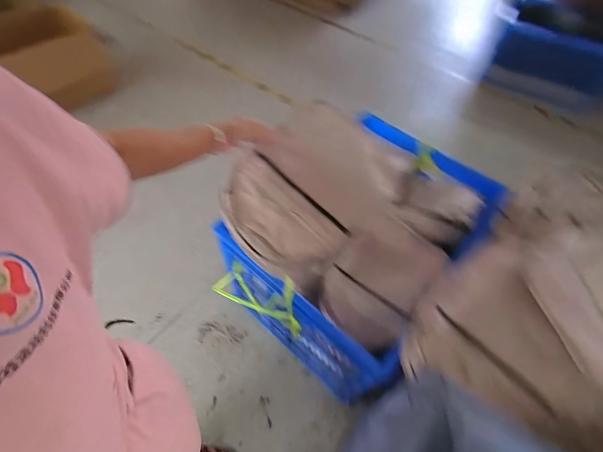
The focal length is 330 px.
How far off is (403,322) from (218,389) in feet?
2.252

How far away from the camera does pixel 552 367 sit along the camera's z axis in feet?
2.161

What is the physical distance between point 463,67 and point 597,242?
7.413 ft

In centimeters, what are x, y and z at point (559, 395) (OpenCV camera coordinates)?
(50.6, 33.2, 64.8)

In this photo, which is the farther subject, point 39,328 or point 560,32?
point 560,32

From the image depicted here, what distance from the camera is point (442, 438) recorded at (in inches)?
28.01

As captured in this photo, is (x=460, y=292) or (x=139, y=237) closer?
(x=460, y=292)

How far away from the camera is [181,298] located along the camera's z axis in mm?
1278

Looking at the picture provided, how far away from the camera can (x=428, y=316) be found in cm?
76.4

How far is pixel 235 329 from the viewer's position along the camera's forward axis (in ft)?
4.131

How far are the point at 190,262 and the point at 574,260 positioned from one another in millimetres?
1157

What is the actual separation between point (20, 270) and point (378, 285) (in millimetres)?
866

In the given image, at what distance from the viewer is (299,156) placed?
2.343 feet

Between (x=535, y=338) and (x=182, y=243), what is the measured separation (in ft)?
3.710

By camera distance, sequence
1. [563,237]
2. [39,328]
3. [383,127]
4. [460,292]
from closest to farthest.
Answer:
[39,328] → [563,237] → [460,292] → [383,127]

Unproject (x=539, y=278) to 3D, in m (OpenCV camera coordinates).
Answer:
(0.473, 0.103, 0.657)

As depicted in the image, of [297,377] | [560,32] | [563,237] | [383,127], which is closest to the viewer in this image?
[563,237]

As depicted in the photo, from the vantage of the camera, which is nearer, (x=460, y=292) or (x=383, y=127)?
(x=460, y=292)

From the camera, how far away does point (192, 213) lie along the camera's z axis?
4.133ft

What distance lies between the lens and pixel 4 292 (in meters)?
0.186

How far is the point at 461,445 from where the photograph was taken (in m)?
0.637

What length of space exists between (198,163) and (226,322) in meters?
0.604

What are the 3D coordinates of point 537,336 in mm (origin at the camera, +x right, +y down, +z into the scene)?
(485, 227, 679)
